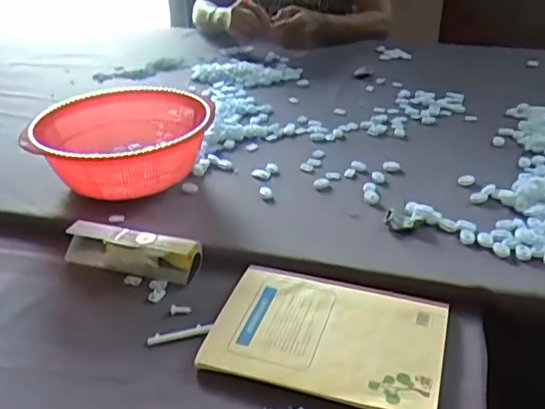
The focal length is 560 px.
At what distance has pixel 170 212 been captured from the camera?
2.347 ft

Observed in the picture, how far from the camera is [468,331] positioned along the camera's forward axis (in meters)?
0.53

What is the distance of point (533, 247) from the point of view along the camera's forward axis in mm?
616

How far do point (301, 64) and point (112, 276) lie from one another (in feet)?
2.48

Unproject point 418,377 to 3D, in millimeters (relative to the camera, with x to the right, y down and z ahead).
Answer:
(124, 147, 474)

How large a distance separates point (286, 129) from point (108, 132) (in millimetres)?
283

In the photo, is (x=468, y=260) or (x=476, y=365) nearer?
(x=476, y=365)

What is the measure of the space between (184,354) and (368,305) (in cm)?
18.6

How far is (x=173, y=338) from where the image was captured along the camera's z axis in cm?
54.2

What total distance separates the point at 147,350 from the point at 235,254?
155 millimetres

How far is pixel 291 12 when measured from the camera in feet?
4.30

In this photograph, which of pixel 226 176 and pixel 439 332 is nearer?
pixel 439 332

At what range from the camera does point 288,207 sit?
0.71 meters

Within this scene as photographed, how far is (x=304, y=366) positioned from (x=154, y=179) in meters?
0.35

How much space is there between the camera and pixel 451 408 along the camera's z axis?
18.08 inches

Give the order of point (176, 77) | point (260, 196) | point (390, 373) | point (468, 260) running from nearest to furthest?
point (390, 373) → point (468, 260) → point (260, 196) → point (176, 77)

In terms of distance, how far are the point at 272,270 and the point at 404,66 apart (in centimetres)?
85.2

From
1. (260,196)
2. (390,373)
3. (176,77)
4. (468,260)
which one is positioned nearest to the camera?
(390,373)

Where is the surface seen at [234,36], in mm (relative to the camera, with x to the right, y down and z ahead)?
(-89, -400, 1334)

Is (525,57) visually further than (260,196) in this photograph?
Yes

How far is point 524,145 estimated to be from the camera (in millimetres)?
858

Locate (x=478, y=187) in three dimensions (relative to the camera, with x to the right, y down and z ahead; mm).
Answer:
(275, -22, 749)

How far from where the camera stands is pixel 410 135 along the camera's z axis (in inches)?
35.55
